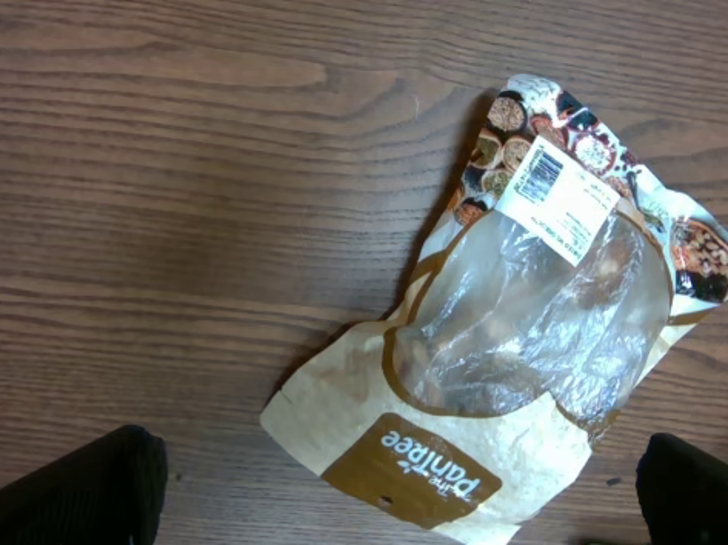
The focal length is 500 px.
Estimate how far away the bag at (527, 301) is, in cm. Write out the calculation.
Actual size ~ 21.2 cm
Edge pixels: (359, 498), (644, 167)
Size in pixels = sqrt((644 - 359)**2 + (498 - 167)**2) = 437 px
Distance from the camera = focal length * actual size / size in pixels = 500 * 21.2 / 437 = 24.3 cm
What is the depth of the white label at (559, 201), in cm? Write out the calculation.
Actual size ~ 4.3 cm
Edge pixels: (518, 171), (597, 229)
Size in pixels = sqrt((597 - 518)**2 + (229 - 171)**2) = 98 px
Distance from the camera = focal length * actual size / size in pixels = 500 * 4.3 / 98 = 21.9 cm
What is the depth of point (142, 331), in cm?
25.4
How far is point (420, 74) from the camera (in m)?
0.257
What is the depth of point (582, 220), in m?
0.217
